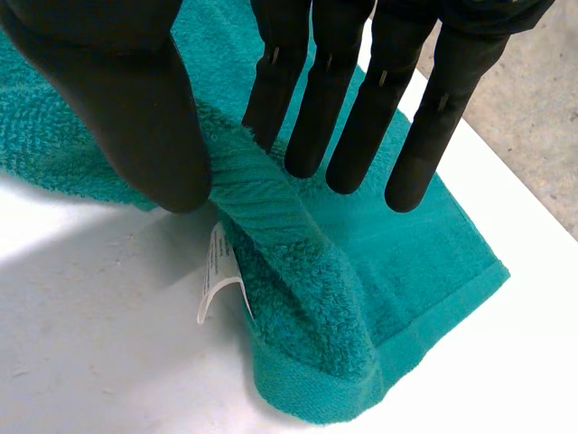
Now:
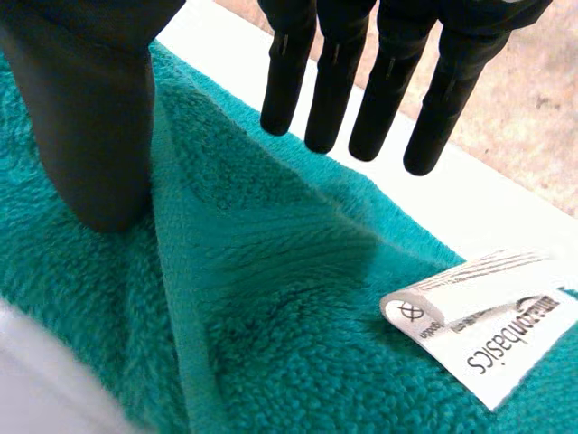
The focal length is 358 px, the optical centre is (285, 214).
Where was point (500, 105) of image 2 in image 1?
[536, 109]
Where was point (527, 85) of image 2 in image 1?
[568, 96]
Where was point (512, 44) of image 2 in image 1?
[564, 51]
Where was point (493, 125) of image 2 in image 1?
[523, 127]
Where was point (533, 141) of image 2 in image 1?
[556, 151]
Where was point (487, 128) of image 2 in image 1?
[516, 129]
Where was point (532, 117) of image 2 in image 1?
[562, 129]
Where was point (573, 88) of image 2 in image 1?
out of view
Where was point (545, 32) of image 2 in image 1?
out of view
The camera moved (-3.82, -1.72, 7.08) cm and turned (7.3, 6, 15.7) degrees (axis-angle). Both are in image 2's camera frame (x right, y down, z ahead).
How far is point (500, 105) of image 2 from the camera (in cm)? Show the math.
Match in image 1: (536, 109)
Lens distortion: small
Corrected for the turn = (536, 109) rotated by (-7.3, -6, -15.7) degrees = (449, 109)
Parallax in x = 449 - 500 = -51 px
Pixels from centre = 449 - 285 = 164 px
Depth = (focal length * move right - pixels from centre * move ahead) / parallax = (358 * (-3.82) - 164 * 7.08) / (-51) = (-1367.56 - 1161.12) / (-51) = -2528.68 / (-51) = 49.6 cm
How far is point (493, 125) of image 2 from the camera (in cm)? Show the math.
Match in image 1: (523, 127)
Lens distortion: small
Corrected for the turn = (523, 127) rotated by (-7.3, -6, -15.7) degrees = (443, 127)
Parallax in x = 443 - 493 = -50 px
Pixels from centre = 443 - 285 = 158 px
Depth = (focal length * move right - pixels from centre * move ahead) / parallax = (358 * (-3.82) - 158 * 7.08) / (-50) = (-1367.56 - 1118.64) / (-50) = -2486.2 / (-50) = 49.7 cm
